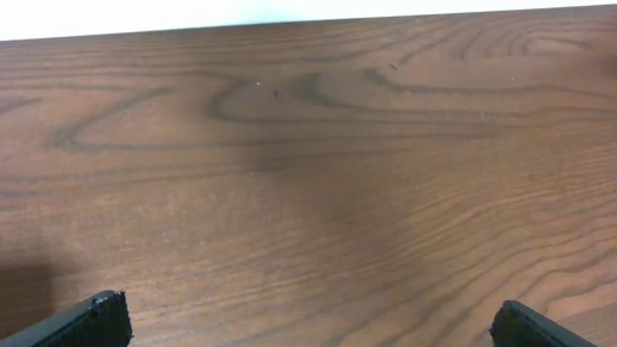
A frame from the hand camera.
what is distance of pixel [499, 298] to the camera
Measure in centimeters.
About 36.4 cm.
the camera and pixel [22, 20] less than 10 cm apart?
No.
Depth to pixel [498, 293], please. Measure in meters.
About 0.365 m.
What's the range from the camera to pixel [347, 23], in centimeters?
About 43.3 cm.
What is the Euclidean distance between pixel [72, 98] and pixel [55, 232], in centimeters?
About 12.3 cm.
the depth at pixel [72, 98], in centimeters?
About 35.2 cm.
